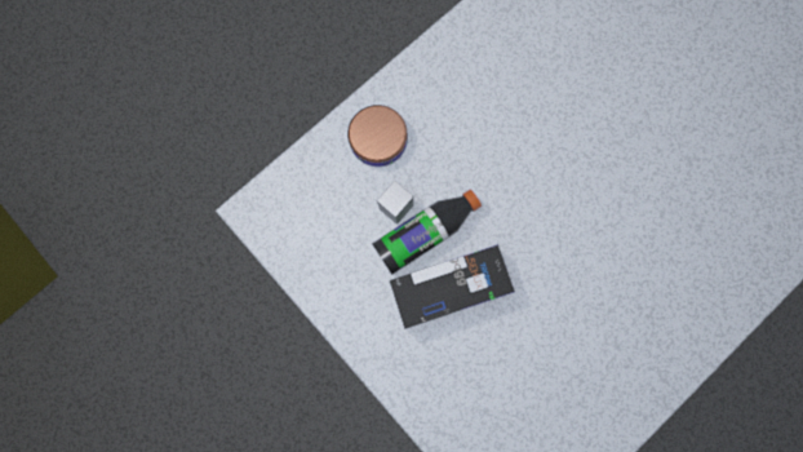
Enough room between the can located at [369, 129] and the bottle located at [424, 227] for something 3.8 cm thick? Yes.
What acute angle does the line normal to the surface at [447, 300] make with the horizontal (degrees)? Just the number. 90
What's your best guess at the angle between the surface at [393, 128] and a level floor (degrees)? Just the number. 0
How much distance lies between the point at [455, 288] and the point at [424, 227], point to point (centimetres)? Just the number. 8.9
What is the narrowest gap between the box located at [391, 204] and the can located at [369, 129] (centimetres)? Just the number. 3.8
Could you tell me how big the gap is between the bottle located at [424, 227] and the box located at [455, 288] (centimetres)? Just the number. 0.7
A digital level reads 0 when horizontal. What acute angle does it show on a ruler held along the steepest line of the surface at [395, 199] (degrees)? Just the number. 0
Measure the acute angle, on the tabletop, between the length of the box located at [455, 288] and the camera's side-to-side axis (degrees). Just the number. 18
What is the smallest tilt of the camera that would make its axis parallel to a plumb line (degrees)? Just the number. 8
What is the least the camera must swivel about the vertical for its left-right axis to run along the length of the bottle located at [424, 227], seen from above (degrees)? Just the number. 33
